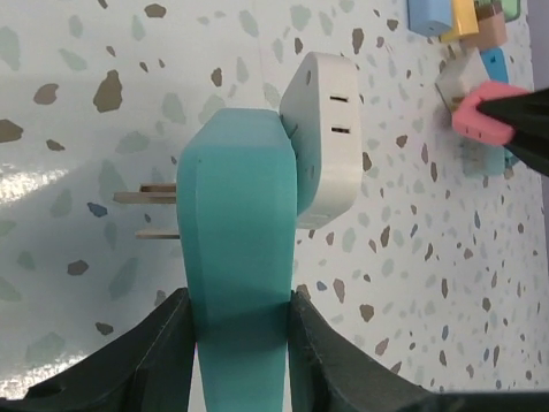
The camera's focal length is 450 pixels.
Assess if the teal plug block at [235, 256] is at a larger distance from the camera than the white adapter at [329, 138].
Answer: No
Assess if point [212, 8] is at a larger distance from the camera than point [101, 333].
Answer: Yes
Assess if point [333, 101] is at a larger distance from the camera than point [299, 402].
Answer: Yes
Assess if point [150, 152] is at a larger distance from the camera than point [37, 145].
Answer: Yes
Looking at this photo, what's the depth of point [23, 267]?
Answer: 20.8 cm
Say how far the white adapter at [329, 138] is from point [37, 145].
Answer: 14.9 cm
